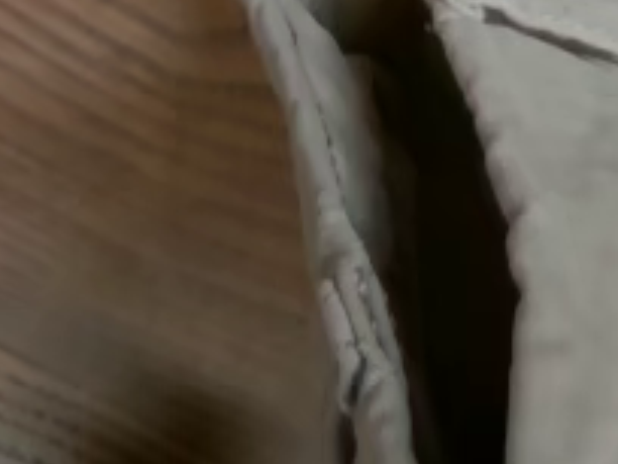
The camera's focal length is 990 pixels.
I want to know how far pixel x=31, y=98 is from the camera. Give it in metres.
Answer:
0.283
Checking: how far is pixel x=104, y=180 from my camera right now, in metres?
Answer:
0.285
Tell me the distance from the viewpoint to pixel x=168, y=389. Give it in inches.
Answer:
11.4
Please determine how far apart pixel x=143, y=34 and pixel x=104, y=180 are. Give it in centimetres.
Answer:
4.1
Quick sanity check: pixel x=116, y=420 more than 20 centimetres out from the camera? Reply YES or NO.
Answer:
YES.
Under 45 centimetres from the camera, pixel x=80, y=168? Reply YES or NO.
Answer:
YES.
